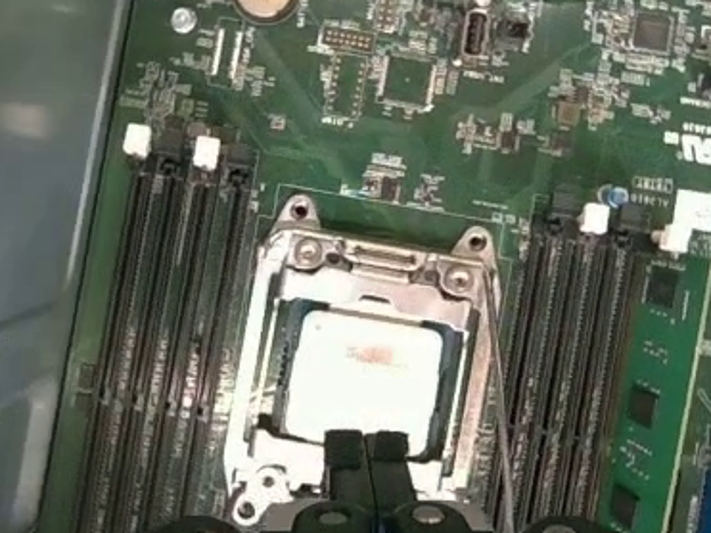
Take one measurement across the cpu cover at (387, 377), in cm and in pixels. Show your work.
True span ≈ 7.7 cm
Edges: (240, 354), (486, 394)
Span in pixels = sqrt((486 - 240)^2 + (394 - 354)^2) = 249 px
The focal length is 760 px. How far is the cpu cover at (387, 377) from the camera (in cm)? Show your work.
Depth = focal length * true span / span in pixels = 760 * 7.7 / 249 = 23.5 cm
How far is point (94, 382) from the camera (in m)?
0.231
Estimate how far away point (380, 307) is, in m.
0.230
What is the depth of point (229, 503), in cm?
23.0
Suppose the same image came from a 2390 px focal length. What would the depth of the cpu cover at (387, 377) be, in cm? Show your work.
Depth = focal length * true span / span in pixels = 2390 * 7.7 / 249 = 73.9 cm
